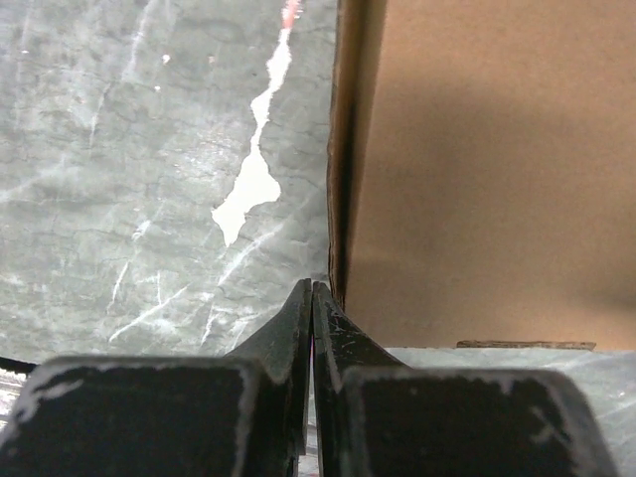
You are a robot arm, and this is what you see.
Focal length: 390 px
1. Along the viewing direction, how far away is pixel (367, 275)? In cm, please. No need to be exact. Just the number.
13
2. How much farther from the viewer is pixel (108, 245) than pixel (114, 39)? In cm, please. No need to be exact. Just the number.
4
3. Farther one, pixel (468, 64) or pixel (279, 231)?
pixel (279, 231)
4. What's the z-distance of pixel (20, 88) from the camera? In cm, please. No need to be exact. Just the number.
12
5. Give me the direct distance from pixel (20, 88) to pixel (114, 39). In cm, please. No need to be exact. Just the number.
4
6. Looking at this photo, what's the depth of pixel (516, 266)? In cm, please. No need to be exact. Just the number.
12
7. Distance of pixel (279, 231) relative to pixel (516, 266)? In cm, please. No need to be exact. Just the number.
8
